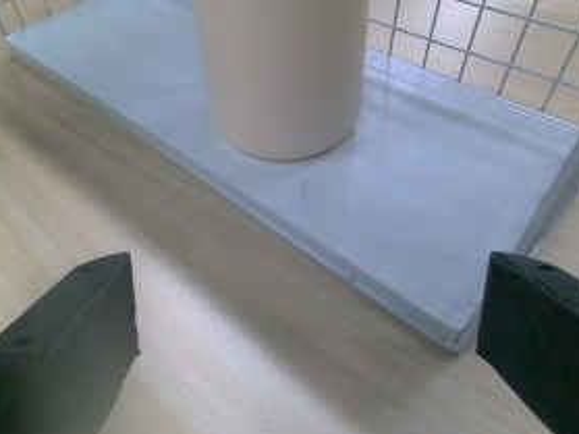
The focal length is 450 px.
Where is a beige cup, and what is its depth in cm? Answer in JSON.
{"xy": [281, 46], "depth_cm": 18.8}
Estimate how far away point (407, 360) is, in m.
0.18
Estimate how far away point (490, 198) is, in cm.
21.7
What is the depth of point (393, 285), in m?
0.19
